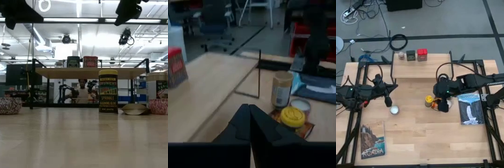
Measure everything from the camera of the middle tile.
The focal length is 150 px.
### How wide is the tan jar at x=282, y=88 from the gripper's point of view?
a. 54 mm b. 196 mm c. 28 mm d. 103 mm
a

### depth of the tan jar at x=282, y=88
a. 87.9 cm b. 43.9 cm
b

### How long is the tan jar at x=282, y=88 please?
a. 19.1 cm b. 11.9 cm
b

